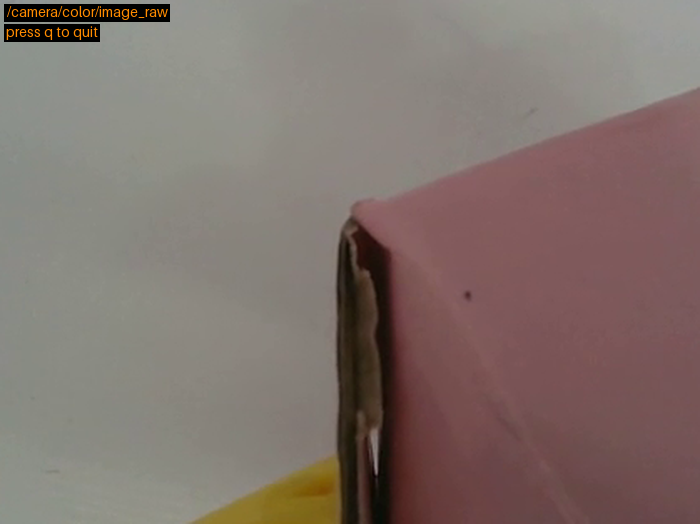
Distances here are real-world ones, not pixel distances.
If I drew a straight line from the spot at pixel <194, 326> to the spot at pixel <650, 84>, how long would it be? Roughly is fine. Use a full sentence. distance from the spot at pixel <194, 326> to the spot at pixel <650, 84> is roughly 31 cm
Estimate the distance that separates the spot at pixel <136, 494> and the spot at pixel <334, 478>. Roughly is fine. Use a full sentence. As the crow flies, the spot at pixel <136, 494> to the spot at pixel <334, 478> is 17 cm.
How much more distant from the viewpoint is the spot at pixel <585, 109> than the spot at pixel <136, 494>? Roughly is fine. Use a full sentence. The range offset of the spot at pixel <585, 109> beyond the spot at pixel <136, 494> is 13 cm.
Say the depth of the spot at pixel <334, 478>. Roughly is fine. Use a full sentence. The distance between the lens and the spot at pixel <334, 478> is 8 cm.
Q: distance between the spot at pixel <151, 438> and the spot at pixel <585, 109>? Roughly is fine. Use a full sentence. The spot at pixel <585, 109> lies at a distance from the spot at pixel <151, 438> of about 28 cm.
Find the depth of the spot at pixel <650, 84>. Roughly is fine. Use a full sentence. The spot at pixel <650, 84> lies at roughly 39 cm from the camera.
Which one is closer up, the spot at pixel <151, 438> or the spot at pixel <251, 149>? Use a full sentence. Out of the spot at pixel <151, 438> and the spot at pixel <251, 149>, closest to the camera is the spot at pixel <151, 438>.
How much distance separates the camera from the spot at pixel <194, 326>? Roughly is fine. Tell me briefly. The spot at pixel <194, 326> sits 25 cm from the camera.
